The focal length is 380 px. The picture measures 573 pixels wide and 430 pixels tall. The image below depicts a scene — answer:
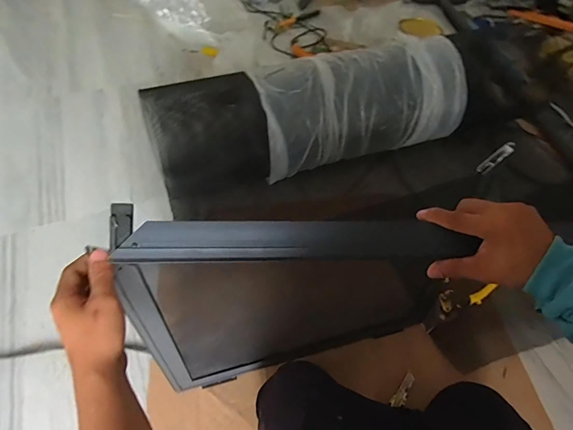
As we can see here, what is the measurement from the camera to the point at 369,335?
87.7cm

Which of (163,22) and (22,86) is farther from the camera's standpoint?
(163,22)

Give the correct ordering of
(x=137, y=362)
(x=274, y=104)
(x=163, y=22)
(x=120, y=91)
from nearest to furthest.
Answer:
1. (x=137, y=362)
2. (x=274, y=104)
3. (x=120, y=91)
4. (x=163, y=22)

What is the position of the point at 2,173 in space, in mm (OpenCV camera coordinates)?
(-888, -129, 1179)

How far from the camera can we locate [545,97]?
1.527 metres

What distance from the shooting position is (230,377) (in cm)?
79.2

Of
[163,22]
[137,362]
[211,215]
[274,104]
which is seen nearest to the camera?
[137,362]

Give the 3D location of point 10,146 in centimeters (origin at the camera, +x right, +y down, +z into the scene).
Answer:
(-91.4, -22.6, 125.1)

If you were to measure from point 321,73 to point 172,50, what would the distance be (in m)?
0.958

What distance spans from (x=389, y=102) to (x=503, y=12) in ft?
4.461

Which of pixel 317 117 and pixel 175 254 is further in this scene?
pixel 317 117

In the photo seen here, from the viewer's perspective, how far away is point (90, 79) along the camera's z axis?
4.858 feet

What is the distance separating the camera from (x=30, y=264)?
0.989m

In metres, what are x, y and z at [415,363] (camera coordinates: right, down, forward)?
(0.293, 0.339, 0.858)

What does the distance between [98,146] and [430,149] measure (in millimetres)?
1083

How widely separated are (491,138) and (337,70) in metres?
0.626

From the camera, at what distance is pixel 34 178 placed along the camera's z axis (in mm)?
1167

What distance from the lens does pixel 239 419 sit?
2.487 ft

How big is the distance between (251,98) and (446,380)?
933mm

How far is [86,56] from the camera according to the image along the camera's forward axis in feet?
5.617

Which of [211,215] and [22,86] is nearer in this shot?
[211,215]

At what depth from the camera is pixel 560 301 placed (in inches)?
14.60

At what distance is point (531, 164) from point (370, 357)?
88.4cm
